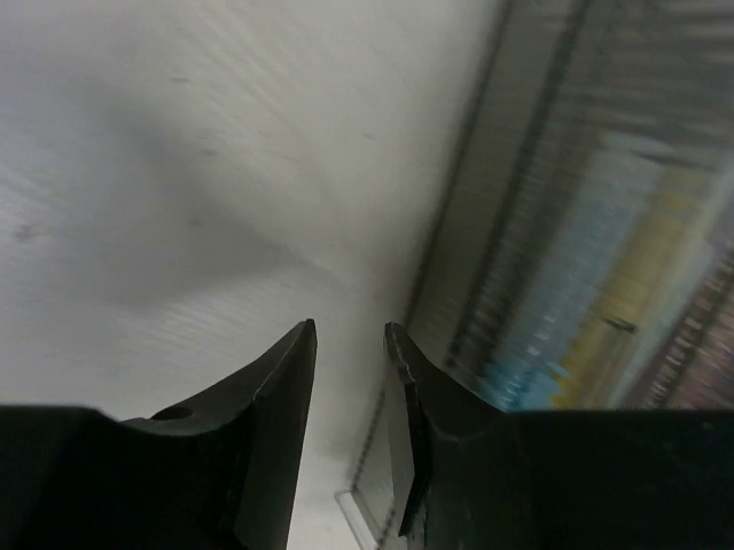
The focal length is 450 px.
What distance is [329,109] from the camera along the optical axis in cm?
15.3

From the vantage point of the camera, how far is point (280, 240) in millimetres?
165

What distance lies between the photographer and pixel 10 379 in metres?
0.14

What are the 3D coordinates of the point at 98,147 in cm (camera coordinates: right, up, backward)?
(-7.7, 3.9, -12.8)

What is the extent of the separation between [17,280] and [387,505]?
17.6cm

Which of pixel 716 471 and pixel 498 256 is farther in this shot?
pixel 498 256

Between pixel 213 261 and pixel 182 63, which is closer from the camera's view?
pixel 182 63

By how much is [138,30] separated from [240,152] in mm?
42

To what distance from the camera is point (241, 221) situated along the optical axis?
155mm

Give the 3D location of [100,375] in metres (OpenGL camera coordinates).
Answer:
(-0.093, -0.033, -0.155)

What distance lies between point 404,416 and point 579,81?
5.08 inches

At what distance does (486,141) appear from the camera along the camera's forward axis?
0.17 metres

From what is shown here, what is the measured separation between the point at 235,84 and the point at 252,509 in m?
0.12

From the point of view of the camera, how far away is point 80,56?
0.386 feet

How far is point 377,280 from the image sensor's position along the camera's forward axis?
0.19 metres

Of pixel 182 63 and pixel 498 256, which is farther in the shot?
pixel 498 256

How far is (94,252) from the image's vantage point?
0.454ft

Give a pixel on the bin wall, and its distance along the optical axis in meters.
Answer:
(574,229), 0.145 meters
